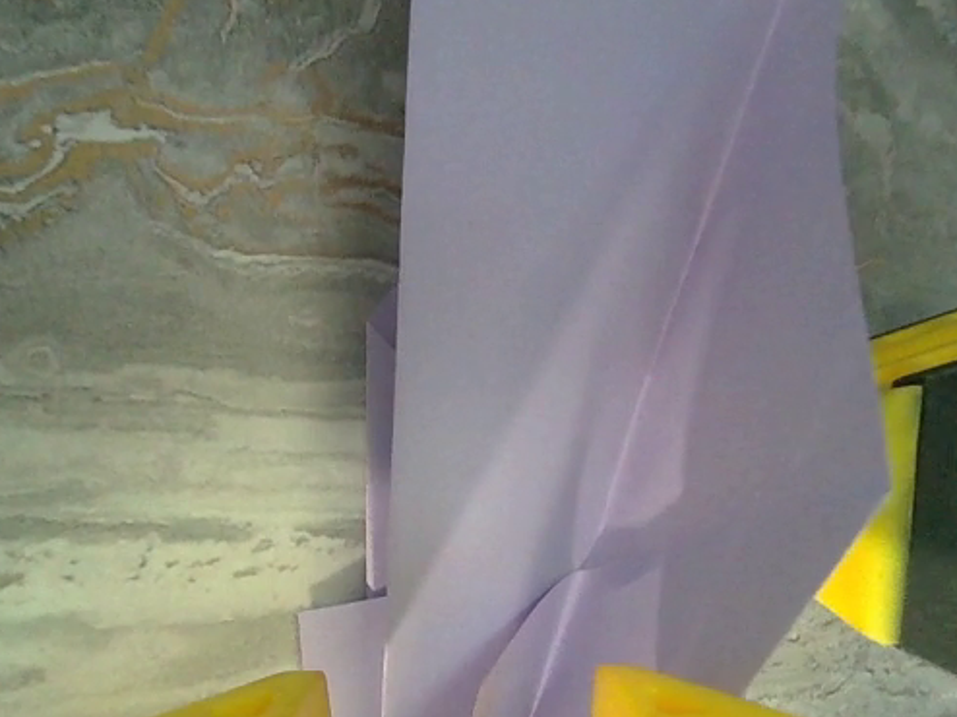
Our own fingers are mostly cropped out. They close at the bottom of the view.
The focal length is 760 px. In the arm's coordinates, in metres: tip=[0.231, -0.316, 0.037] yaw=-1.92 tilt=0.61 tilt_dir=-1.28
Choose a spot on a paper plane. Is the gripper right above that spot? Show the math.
Paper plane: pixel (630, 307)
Where the gripper would land: (378, 645)
Gap right in the picture ≈ 0.046 m
Gap up in the picture ≈ 0.052 m
Picture right, in the arm's axes = (cos(yaw), sin(yaw)) = (cos(-1.92), sin(-1.92)) = (-0.342, -0.940)
Picture up, in the arm's axes = (-sin(yaw), cos(yaw)) = (0.940, -0.342)
Move = gap right × picture right + gap up × picture up = 0.046 × (-0.342, -0.940) + 0.052 × (0.940, -0.342) = (0.033, -0.061) m
Target = tip + move = (0.231, -0.316) + (0.033, -0.061) = (0.264, -0.377) m
Length of the move = √(0.033² + (-0.061)²) = 0.069 m
Lined up (within 0.02 m)? 0.069 ≥ 0.02, so no
